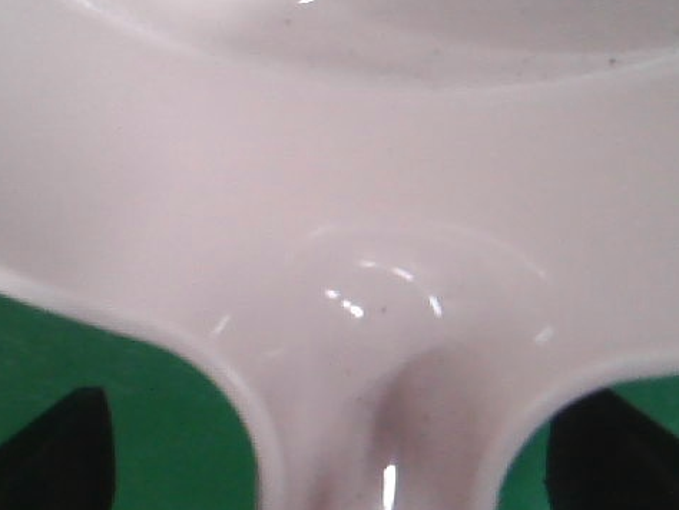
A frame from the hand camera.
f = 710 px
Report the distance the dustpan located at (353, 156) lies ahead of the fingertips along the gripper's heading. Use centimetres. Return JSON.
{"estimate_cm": 2.0}

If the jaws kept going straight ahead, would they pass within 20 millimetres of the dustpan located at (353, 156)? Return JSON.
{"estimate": false}

